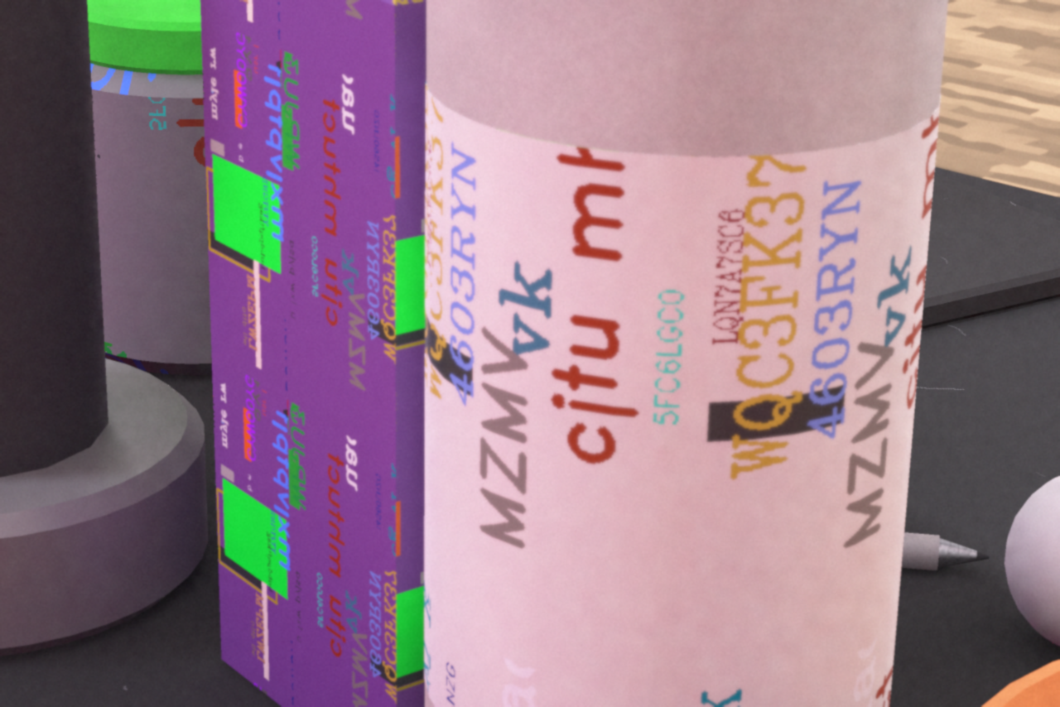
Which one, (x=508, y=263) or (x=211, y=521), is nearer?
(x=508, y=263)

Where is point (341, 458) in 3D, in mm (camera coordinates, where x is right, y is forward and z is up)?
(-37, 472, -21)

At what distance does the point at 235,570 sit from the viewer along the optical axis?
51.9cm

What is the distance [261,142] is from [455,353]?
8.8cm

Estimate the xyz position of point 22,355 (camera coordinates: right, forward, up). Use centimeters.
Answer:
(-11.4, 53.4, 0.0)

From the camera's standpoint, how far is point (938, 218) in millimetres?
811

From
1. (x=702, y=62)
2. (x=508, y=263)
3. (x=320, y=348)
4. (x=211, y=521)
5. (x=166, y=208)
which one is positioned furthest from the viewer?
(x=166, y=208)

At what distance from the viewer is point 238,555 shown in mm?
517

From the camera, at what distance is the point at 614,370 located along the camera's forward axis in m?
0.384

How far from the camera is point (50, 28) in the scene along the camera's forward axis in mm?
516

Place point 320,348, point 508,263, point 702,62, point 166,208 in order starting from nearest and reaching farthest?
point 702,62 → point 508,263 → point 320,348 → point 166,208

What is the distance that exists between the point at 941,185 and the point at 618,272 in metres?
0.489

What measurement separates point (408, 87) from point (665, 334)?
0.080 meters

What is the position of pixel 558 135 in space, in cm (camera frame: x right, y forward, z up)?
(0.4, 37.4, 3.4)

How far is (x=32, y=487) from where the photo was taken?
0.536 meters

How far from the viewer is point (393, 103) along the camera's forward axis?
43.0 centimetres

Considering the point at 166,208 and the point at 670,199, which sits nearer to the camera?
the point at 670,199

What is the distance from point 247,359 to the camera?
49.5cm

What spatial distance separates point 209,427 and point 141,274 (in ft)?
0.171

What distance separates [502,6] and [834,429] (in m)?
0.089

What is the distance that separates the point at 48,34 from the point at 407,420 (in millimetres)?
131

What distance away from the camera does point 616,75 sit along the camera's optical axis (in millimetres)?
366
